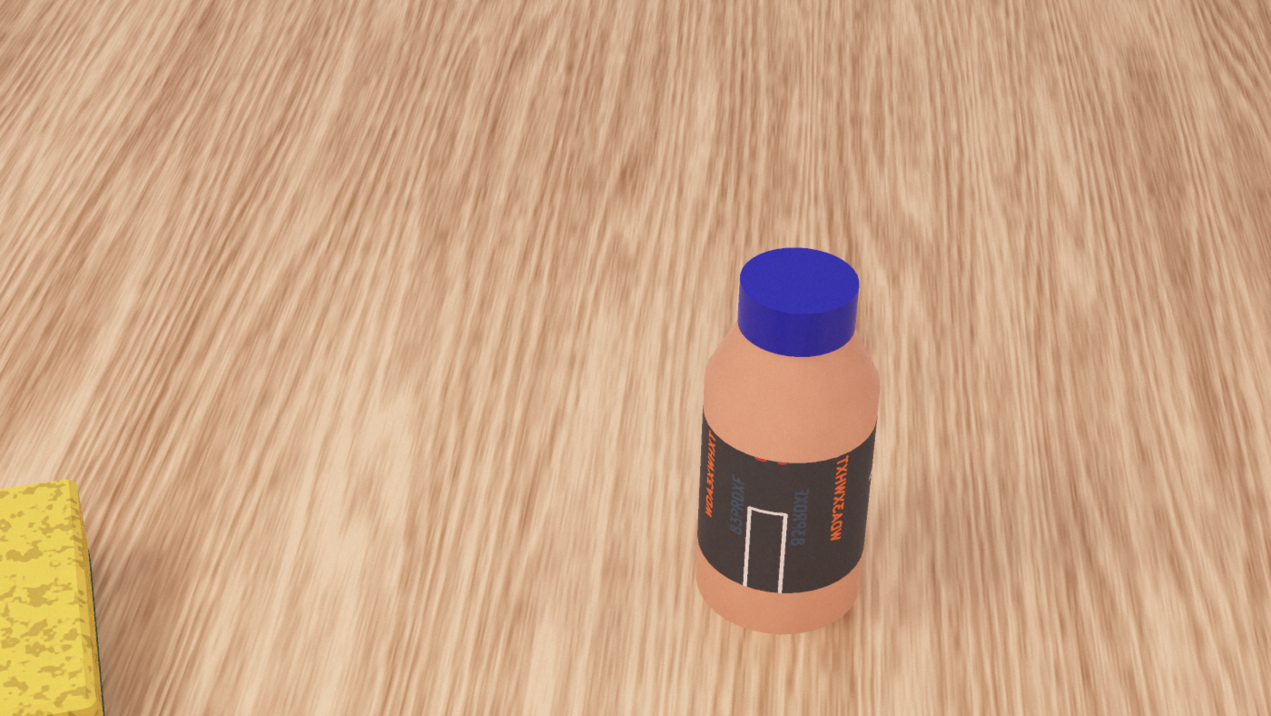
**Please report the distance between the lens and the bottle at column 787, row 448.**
Approximately 0.529 m.

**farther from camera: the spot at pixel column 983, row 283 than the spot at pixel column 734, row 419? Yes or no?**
yes

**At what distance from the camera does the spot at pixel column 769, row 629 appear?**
About 0.565 m.

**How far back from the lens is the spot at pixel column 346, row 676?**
Roughly 0.551 m.

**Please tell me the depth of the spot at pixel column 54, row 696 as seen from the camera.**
0.501 m from the camera.

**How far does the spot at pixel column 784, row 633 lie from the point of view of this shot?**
I'd estimate 0.566 m.

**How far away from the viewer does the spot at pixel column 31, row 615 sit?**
Estimated at 0.524 m.

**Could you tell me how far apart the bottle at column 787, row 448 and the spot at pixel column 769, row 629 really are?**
Around 0.062 m.

